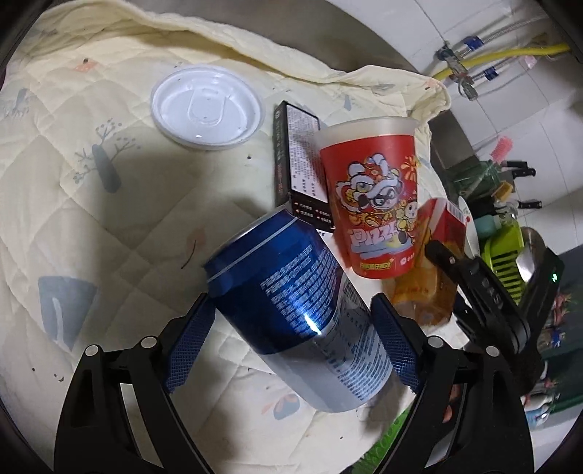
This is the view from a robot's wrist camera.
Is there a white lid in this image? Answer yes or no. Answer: Yes.
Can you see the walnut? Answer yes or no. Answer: No.
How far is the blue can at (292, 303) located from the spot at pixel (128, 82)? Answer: About 21.5 cm.
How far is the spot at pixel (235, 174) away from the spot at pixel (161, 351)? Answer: About 12.6 cm.
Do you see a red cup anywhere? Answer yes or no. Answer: Yes.
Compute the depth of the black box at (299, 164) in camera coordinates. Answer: About 16.5 cm.
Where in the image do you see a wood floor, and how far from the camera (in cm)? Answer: This image doesn't seem to have a wood floor in it.
